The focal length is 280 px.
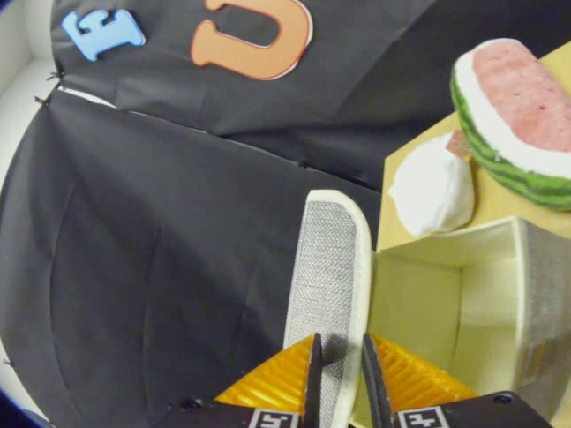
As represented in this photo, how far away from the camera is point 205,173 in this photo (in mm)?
977

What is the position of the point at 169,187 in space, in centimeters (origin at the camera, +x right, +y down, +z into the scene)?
(-42.1, -10.4, 95.9)

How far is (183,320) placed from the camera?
90.9 cm

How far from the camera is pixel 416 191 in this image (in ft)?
1.322

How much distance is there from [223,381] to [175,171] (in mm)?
905

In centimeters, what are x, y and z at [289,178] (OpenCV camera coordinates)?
(1.3, -14.2, 100.4)

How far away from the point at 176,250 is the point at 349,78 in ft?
2.664

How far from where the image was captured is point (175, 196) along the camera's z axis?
37.74 inches

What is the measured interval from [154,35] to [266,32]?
38.6cm

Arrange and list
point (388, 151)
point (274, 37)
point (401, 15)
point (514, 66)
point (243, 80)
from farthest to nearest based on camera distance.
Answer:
point (388, 151) → point (243, 80) → point (274, 37) → point (401, 15) → point (514, 66)

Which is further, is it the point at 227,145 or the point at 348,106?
the point at 227,145

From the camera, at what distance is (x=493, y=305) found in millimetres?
274

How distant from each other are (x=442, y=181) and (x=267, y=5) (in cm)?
56.7

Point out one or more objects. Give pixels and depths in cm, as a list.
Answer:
- watermelon-slice plush (526,121): 20.1 cm
- storage box (552,302): 13.7 cm

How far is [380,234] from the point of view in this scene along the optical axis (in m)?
0.664

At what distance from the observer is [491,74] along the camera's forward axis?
24.6cm

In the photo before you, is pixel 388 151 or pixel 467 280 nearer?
pixel 467 280

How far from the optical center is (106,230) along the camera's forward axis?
90.3 cm
